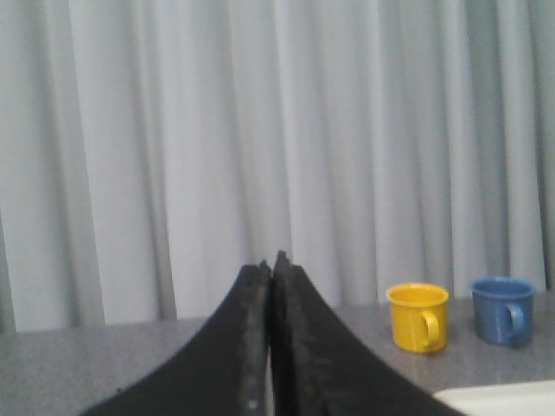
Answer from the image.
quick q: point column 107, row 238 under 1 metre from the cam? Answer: Yes.
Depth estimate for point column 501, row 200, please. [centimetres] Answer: It's 77.3 centimetres away.
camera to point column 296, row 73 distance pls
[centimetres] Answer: 73.2 centimetres, roughly.
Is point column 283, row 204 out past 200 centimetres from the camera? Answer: No.
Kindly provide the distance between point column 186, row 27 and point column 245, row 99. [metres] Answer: approx 0.142 metres
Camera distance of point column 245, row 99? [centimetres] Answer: Approximately 75.7 centimetres.
